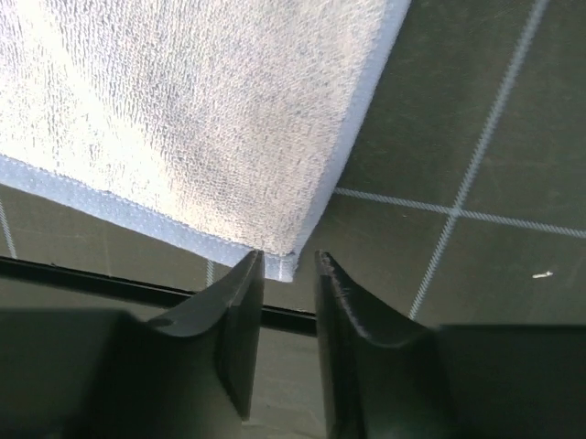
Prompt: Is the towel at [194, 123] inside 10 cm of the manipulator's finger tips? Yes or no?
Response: yes

